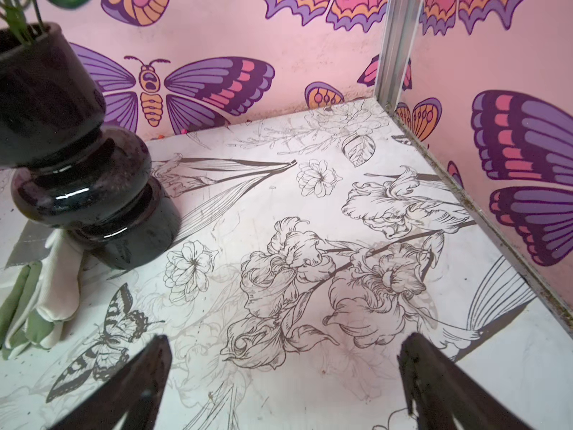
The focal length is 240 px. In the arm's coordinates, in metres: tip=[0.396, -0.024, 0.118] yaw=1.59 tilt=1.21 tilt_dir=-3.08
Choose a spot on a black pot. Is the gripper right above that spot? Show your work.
Black pot: pixel (72, 167)
Where the gripper would land: (302, 396)
Gap right in the image ~ -0.167 m
Gap up in the image ~ 0.118 m
Image right, in the arm's axes = (cos(yaw), sin(yaw)) = (cos(1.59), sin(1.59)) = (-0.019, 1.000)
Image up, in the arm's axes = (-sin(yaw), cos(yaw)) = (-1.000, -0.019)
Move = gap right * image right + gap up * image up = -0.167 * (-0.019, 1.000) + 0.118 * (-1.000, -0.019) = (-0.115, -0.169) m
Target = tip + move = (0.396, -0.024) + (-0.115, -0.169) = (0.281, -0.193) m
Length of the move = sqrt((-0.115)**2 + (-0.169)**2) = 0.204 m
Lined up (within 0.02 m)? 0.204 >= 0.02, so no
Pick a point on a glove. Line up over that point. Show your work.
Glove: pixel (42, 294)
Where the gripper would land: (302, 396)
Gap right in the image ~ -0.194 m
Gap up in the image ~ 0.052 m
Image right, in the arm's axes = (cos(yaw), sin(yaw)) = (cos(1.59), sin(1.59)) = (-0.019, 1.000)
Image up, in the arm's axes = (-sin(yaw), cos(yaw)) = (-1.000, -0.019)
Move = gap right * image right + gap up * image up = -0.194 * (-0.019, 1.000) + 0.052 * (-1.000, -0.019) = (-0.048, -0.195) m
Target = tip + move = (0.396, -0.024) + (-0.048, -0.195) = (0.348, -0.219) m
Length of the move = sqrt((-0.048)**2 + (-0.195)**2) = 0.201 m
Lined up before moving (within 0.02 m)? 0.201 >= 0.02, so no
